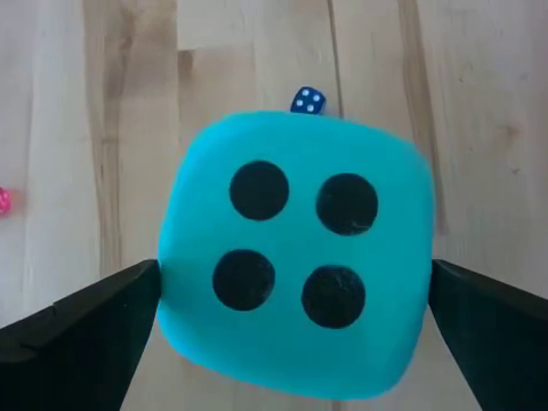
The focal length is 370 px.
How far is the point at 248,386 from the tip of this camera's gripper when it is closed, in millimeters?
92

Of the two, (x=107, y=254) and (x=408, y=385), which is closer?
(x=408, y=385)

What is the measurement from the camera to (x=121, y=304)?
0.268ft

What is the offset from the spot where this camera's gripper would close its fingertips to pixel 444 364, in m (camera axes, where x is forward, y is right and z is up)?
(0.057, 0.070, -0.051)

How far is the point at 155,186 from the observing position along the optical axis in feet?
0.633

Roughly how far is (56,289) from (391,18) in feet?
0.742

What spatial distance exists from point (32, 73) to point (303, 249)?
0.207 m

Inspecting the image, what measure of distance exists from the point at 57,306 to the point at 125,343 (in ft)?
0.060

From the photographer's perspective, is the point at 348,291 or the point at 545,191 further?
the point at 545,191

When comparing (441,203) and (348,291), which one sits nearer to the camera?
(348,291)

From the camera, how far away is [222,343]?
98 millimetres

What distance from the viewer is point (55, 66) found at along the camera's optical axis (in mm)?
210

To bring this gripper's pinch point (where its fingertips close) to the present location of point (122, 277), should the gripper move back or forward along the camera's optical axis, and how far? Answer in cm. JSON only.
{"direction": "back", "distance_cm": 2.1}

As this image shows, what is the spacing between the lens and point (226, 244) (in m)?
0.101

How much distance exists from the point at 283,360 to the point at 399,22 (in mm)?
181

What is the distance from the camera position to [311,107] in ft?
0.587

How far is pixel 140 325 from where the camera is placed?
3.63 inches

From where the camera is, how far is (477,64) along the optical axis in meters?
0.189

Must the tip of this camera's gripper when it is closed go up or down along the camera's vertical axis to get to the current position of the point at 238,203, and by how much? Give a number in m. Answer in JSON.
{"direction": "up", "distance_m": 0.021}

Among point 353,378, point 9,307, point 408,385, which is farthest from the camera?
point 9,307

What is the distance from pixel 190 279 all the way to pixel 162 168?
0.354ft

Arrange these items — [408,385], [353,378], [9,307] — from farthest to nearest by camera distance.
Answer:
1. [9,307]
2. [408,385]
3. [353,378]

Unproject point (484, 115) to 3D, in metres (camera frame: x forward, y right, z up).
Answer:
(0.184, 0.103, 0.044)

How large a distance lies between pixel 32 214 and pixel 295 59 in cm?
16.5

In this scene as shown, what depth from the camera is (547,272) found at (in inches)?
6.68

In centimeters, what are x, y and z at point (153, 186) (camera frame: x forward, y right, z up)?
(19.3, -6.4, 1.0)

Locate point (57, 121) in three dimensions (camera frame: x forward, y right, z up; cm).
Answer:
(20.4, -12.3, 4.8)
